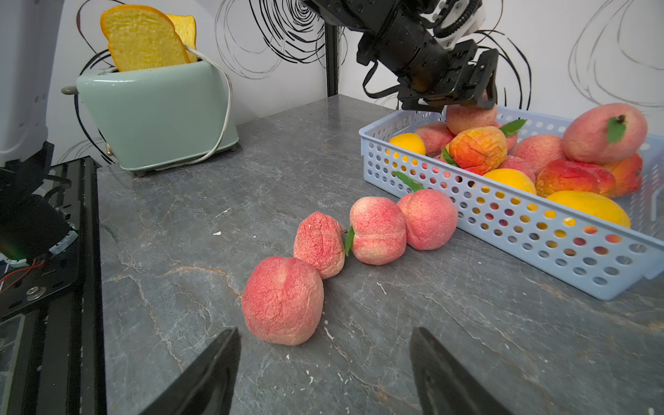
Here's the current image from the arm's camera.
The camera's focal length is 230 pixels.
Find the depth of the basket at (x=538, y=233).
The basket at (x=538, y=233) sits about 24.3 cm away.
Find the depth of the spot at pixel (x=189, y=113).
The spot at pixel (x=189, y=113) sits about 43.5 cm away.
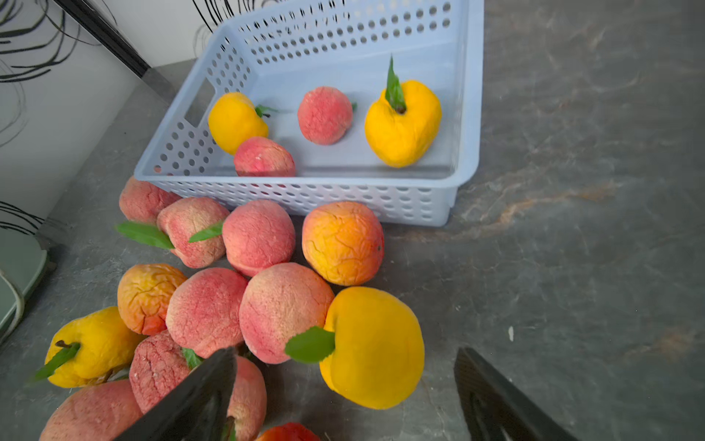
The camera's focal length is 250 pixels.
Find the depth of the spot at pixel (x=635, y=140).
The spot at pixel (x=635, y=140) sits about 19.9 cm away.
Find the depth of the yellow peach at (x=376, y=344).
The yellow peach at (x=376, y=344) sits about 14.3 cm away.
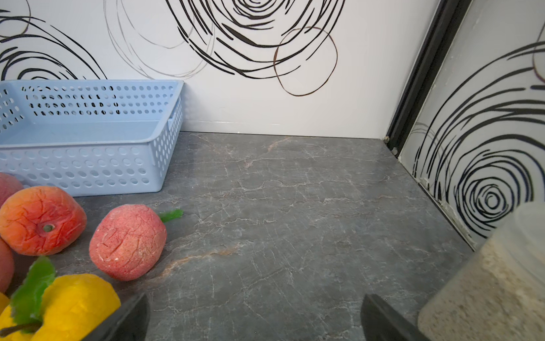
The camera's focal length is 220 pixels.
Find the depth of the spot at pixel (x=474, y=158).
The spot at pixel (x=474, y=158) sits about 35.0 cm away.
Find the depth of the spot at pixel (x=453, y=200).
The spot at pixel (x=453, y=200) sits about 37.9 cm away.
